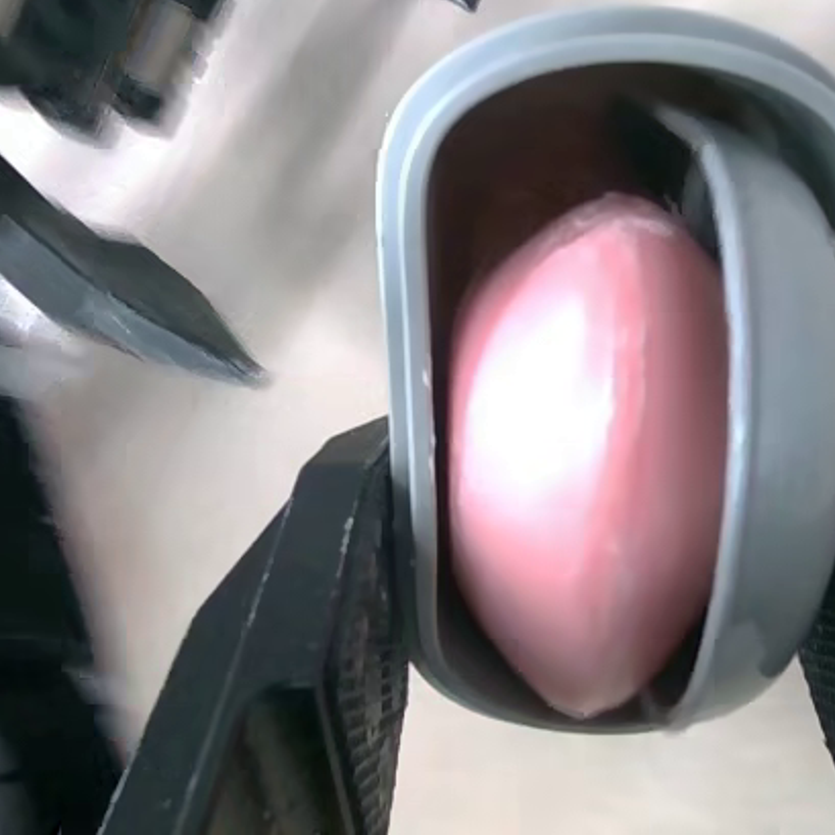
1. Before I go further, how long is the pink soap? Roughly is fine. Tell me briefly.
Estimated 0.04 m.
2. Not the length, the width: how wide is the pink soap? Roughly is fine. Tell me briefly.
Looks like 0.02 m.
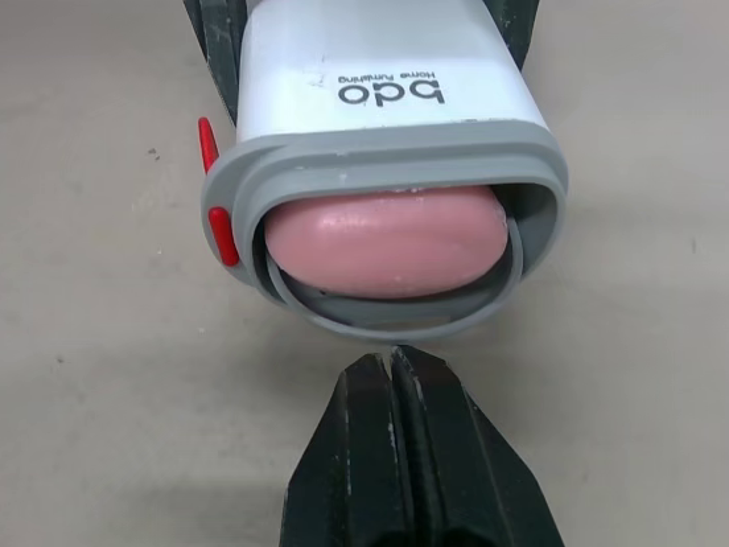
3. Before I go further, how long is the pink soap bar? Roughly is fine. Tell me briefly.
Estimated 0.05 m.
4. Not the length, the width: how wide is the pink soap bar? Roughly is fine. Tell me briefly.
Looks like 0.02 m.
